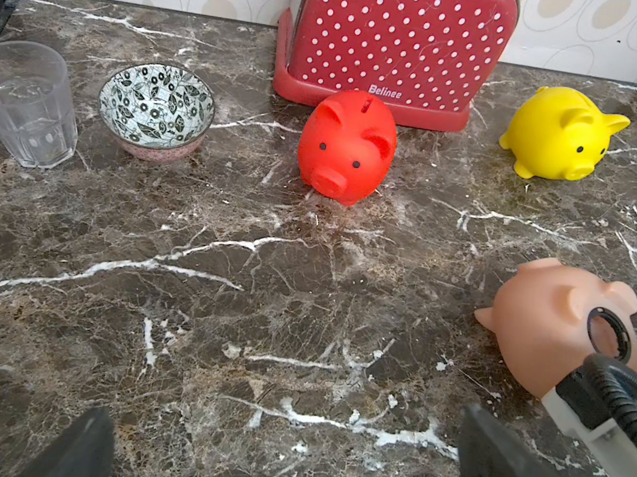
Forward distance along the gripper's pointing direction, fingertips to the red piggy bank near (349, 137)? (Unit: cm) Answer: Looks like 31.1 cm.
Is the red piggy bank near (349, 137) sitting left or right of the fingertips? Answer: Confirmed: right.
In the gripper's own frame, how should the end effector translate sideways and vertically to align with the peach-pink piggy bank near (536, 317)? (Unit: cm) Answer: Go 21.6 cm right and 14.0 cm down.
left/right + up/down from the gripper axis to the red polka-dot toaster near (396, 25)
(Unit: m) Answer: Shift 0.127 m right and 0.061 m up.
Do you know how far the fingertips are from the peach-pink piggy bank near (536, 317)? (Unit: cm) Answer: 32.3 cm.
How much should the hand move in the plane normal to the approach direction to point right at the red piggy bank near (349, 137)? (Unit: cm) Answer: Go 6.5 cm right and 2.7 cm down.
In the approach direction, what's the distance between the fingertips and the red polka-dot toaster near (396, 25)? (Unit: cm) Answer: That'd be 41.7 cm.
